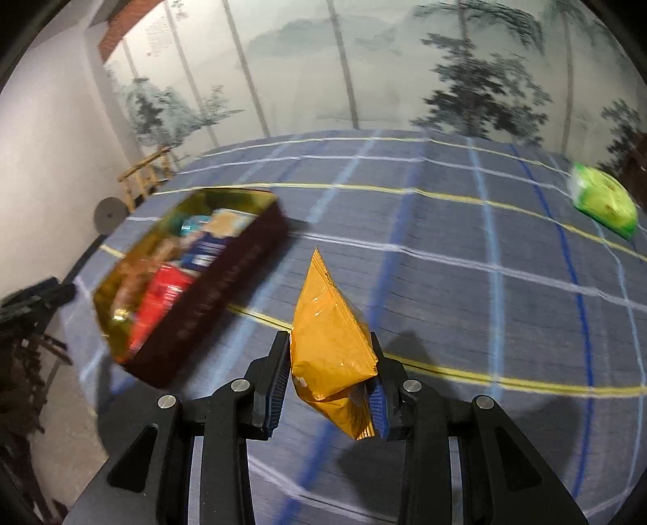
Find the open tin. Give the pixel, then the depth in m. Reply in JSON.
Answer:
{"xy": [227, 291], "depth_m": 0.227}

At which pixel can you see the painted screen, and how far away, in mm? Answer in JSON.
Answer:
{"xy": [364, 69], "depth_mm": 741}

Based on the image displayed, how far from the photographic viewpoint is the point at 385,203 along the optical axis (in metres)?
0.29

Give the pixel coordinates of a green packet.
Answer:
[603, 200]

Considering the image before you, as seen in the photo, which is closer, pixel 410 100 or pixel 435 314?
pixel 435 314

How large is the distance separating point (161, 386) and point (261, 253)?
0.560 feet

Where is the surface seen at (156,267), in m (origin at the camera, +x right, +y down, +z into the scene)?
(-0.208, -0.009, 0.259)

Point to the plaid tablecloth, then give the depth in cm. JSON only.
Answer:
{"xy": [465, 291], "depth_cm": 18.7}

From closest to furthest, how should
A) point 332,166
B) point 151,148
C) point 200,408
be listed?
point 200,408 → point 332,166 → point 151,148

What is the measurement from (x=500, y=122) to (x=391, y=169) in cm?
80.0

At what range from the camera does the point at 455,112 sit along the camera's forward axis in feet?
2.37

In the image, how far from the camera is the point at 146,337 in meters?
0.16

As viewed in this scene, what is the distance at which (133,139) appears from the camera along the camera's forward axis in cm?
204.8

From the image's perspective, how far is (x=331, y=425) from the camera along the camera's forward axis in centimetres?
14.1

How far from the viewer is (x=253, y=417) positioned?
67mm

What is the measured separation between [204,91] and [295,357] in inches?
65.06

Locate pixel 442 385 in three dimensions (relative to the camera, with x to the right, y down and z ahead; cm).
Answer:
(8.0, 7.5, 14.3)

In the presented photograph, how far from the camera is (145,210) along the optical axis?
0.50 metres

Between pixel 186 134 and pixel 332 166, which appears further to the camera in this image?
pixel 186 134

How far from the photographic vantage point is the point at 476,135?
75.2 cm

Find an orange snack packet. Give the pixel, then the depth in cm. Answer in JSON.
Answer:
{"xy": [330, 343], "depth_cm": 9.2}

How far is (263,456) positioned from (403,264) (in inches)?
7.72
